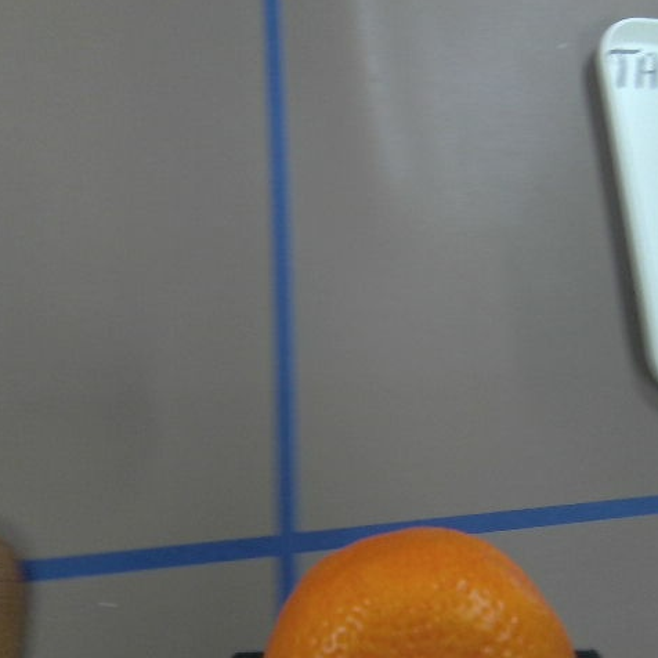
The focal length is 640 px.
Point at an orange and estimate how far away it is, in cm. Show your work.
Pixel: (425, 592)
Edge pixels: (293, 593), (539, 593)
Size in pixels = 539 - 293 = 246 px
Actual size ≈ 5.7 cm
Distance = focal length × actual size / size in pixels = 640 × 5.7 / 246 = 14.8 cm
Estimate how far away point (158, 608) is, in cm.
30.0
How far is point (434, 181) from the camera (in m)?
0.390
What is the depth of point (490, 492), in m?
0.345
